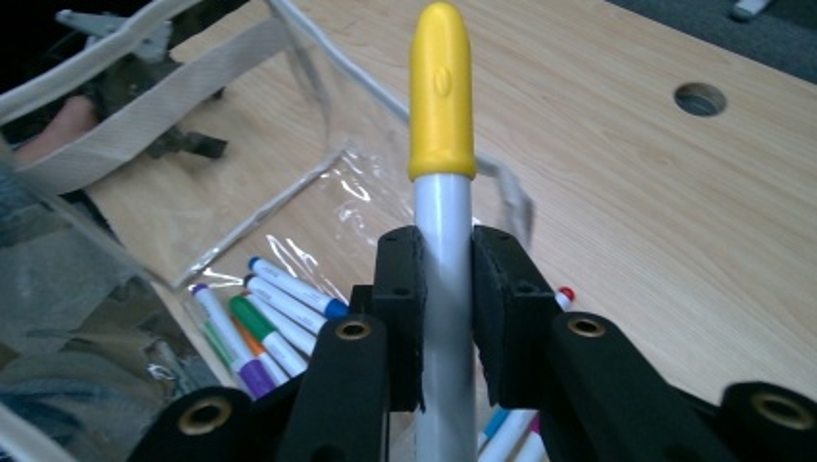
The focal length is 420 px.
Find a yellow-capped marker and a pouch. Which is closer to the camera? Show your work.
Yellow-capped marker: at (442, 145), depth ≈ 11.0 cm
Pouch: at (145, 106), depth ≈ 26.8 cm
Comparison: 11.0 < 26.8
Closer to the camera: yellow-capped marker
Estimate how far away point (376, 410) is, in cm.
5.4
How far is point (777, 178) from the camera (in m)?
0.375
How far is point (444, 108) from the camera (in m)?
0.114
